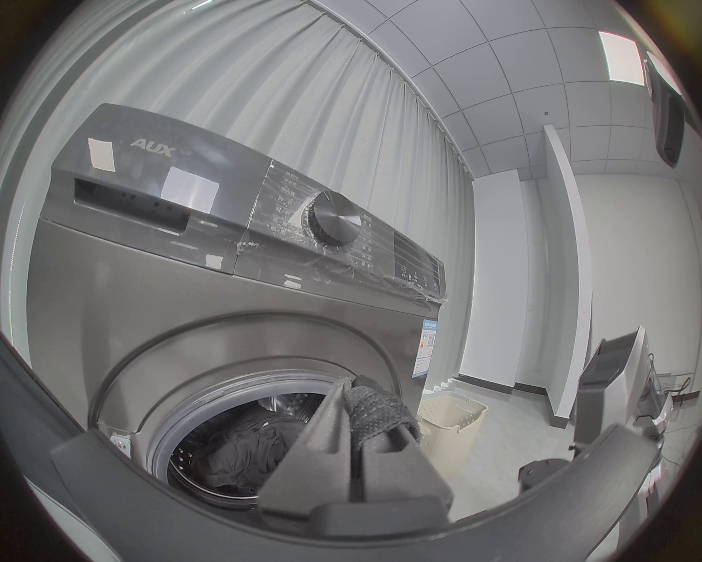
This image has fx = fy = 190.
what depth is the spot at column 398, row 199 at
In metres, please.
approximately 1.178 m
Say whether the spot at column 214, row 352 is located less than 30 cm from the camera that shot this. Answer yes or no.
yes
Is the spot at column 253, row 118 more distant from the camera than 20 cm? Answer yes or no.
yes
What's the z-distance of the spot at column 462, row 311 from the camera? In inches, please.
approximately 81.3 in
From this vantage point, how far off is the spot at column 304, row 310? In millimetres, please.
approximately 185 mm
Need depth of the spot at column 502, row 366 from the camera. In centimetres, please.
approximately 175.5 cm
